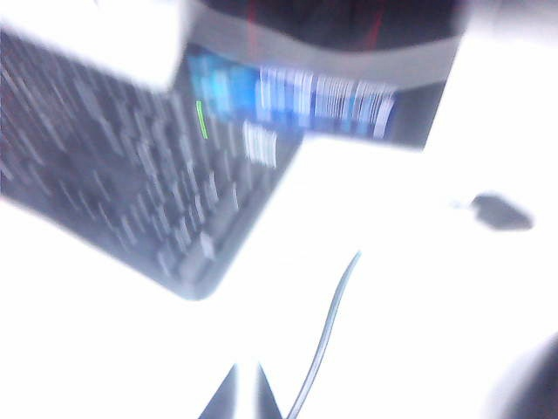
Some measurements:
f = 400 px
[request] Say the depth of the counter at column 418, row 263.
[reply] around 10.4 in
[request] Which is closer to the camera if you compare pixel column 74, row 41 and pixel column 57, row 309?
[reply] pixel column 57, row 309
[request] What distance is pixel column 392, row 285 from the camera at?
[reply] around 10.3 in
[request] Check whether the distance from the camera to pixel column 34, row 56 is below 6.4 in. Write 1 for yes and 0 for no.
[reply] 0
